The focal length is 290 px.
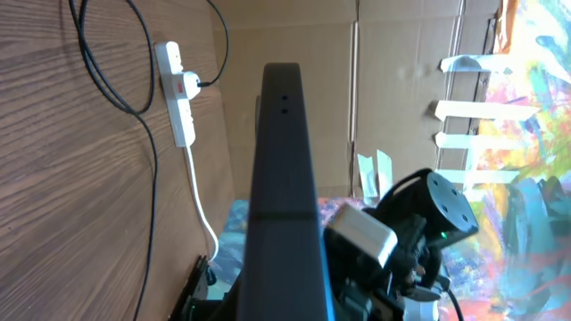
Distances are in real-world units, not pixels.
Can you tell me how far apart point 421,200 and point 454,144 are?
0.899m

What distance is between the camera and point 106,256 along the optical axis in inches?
14.98

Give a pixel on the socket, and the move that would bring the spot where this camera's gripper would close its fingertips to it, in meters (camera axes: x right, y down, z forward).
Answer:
(180, 93), offset (-0.201, -0.163, 0.457)

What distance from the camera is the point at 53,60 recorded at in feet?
1.023

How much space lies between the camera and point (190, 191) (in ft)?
2.200

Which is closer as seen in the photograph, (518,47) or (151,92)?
(151,92)

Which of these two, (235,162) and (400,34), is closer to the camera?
(400,34)

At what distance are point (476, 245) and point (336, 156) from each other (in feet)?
2.347

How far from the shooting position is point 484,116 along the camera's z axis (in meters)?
0.962

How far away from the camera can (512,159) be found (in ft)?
3.397

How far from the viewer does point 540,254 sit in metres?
1.178

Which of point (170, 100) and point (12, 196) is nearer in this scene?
point (12, 196)

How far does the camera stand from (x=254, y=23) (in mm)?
875

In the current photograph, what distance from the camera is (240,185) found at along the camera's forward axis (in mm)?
1081

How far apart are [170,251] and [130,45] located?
1.232 feet

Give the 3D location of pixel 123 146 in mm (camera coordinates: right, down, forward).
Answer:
(-241, -21, 427)

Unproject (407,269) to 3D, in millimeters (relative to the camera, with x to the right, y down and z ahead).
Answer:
(75, 67, 179)

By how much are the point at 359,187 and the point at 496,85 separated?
1.812 feet
